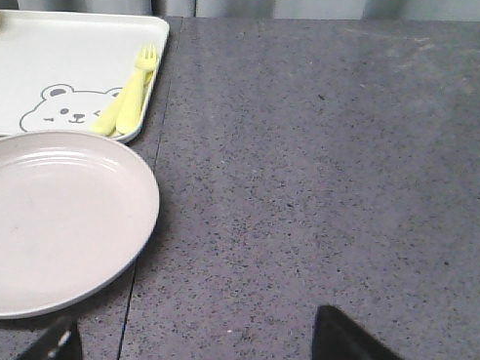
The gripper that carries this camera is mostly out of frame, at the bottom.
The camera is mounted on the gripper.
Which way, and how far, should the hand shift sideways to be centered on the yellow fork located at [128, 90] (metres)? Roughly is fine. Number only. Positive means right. -0.08
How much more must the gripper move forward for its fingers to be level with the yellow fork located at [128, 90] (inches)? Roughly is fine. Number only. 17
